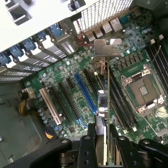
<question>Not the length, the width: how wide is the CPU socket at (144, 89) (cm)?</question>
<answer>The true width of the CPU socket at (144, 89) is 7 centimetres.</answer>
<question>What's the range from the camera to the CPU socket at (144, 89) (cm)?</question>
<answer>From where the picture was taken, the CPU socket at (144, 89) is about 30 centimetres away.</answer>
